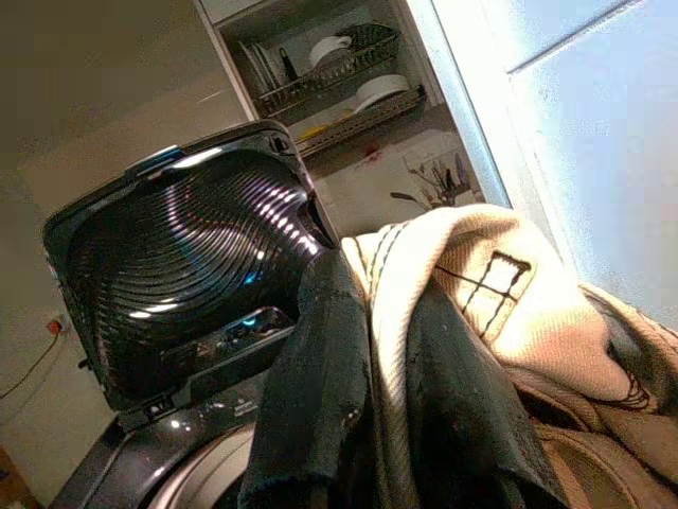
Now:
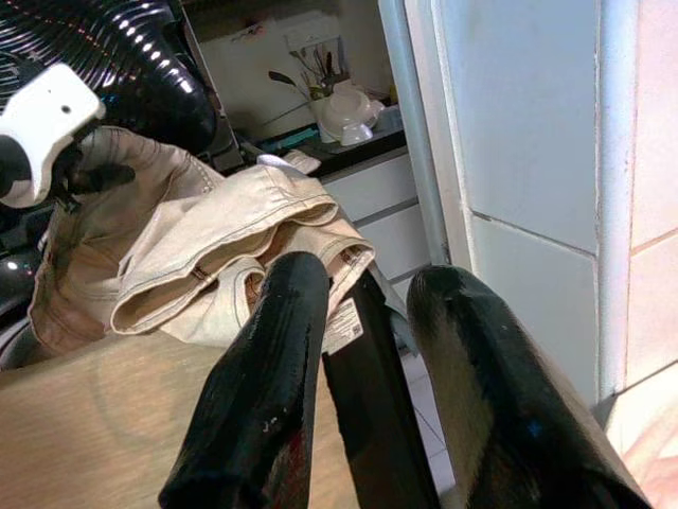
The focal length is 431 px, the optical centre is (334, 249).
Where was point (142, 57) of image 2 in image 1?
[283, 238]
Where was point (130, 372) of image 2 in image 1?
out of view
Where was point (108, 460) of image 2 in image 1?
out of view
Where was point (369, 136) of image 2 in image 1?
hidden
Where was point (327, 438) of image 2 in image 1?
out of view
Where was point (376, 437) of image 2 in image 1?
out of view
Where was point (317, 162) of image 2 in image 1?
hidden
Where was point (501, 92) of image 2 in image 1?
hidden
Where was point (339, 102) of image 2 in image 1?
hidden
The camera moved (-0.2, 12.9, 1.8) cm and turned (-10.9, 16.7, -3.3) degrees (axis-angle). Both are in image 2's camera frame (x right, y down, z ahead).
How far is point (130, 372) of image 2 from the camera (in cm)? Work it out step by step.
In image 1: out of view, so can't triangulate
Depth by eye ≈ 35.6 cm
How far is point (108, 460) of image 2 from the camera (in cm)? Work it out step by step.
In image 1: out of view, so can't triangulate
Depth by eye ≈ 36.4 cm
